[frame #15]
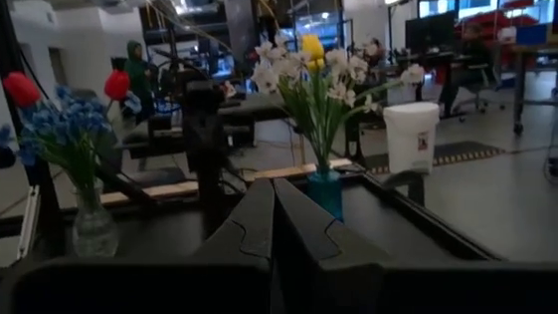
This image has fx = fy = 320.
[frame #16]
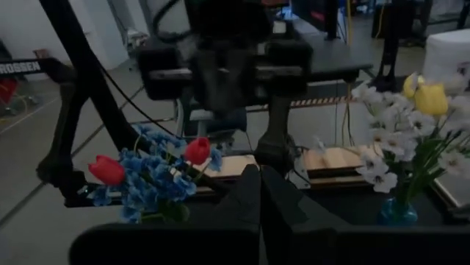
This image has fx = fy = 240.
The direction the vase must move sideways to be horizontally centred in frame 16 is left.
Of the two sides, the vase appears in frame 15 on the left.
